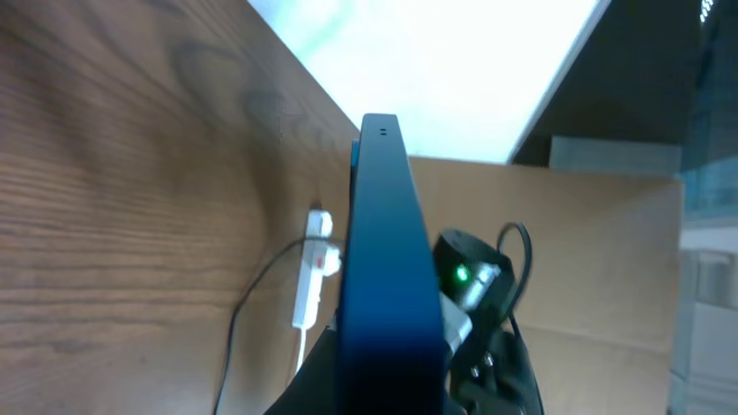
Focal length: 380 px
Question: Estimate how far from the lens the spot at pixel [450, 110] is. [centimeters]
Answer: That's 66.4 cm.

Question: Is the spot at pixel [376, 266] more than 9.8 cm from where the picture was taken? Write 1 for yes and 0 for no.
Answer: 0

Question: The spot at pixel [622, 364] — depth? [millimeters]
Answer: About 872 mm from the camera.

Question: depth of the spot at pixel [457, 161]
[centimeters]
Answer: The spot at pixel [457, 161] sits about 101.0 cm away.

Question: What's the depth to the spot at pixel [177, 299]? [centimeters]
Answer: Its depth is about 36.6 cm.

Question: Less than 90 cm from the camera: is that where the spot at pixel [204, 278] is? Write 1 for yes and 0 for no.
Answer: 1

